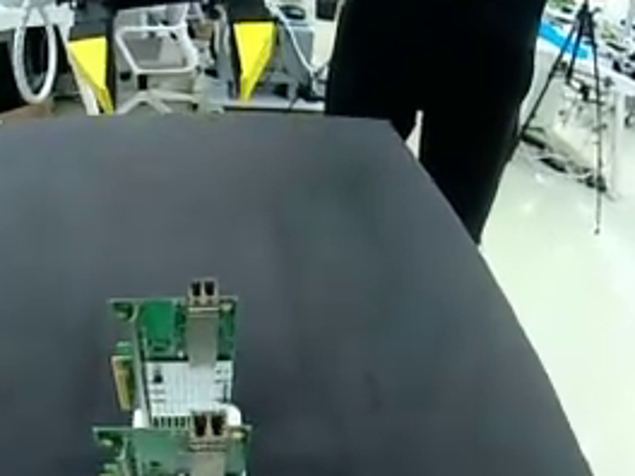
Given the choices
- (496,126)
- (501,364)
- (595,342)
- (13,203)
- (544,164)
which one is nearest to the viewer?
(501,364)

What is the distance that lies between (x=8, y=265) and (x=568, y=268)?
6.988ft

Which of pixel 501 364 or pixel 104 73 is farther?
pixel 501 364

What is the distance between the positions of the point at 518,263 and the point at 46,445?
197.6 cm

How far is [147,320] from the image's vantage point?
24.4 cm

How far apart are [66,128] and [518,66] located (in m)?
0.837

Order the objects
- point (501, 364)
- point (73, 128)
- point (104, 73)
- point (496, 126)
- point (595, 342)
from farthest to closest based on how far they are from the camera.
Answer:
point (595, 342)
point (496, 126)
point (73, 128)
point (501, 364)
point (104, 73)

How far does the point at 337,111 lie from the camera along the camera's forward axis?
3.563 ft

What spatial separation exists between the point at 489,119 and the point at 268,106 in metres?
1.791

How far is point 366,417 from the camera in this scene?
1.218 feet

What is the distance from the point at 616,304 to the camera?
6.232 feet

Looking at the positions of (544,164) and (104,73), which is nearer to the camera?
(104,73)

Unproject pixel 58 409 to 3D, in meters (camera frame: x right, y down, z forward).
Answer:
(-0.192, 0.127, 0.331)

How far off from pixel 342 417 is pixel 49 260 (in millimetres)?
327

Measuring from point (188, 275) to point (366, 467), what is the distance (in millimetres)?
246

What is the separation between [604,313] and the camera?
1.830 metres

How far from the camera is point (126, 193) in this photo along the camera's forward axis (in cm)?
57.3

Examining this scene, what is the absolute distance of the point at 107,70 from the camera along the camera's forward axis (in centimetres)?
22.4

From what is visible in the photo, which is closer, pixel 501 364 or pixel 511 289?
pixel 501 364

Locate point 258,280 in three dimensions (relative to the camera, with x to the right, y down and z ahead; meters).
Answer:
(-0.056, 0.040, 0.480)

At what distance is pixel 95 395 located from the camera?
0.348m

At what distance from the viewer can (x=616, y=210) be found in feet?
8.548

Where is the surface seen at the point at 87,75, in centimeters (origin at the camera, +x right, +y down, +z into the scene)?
(-10.7, -8.4, 22.3)
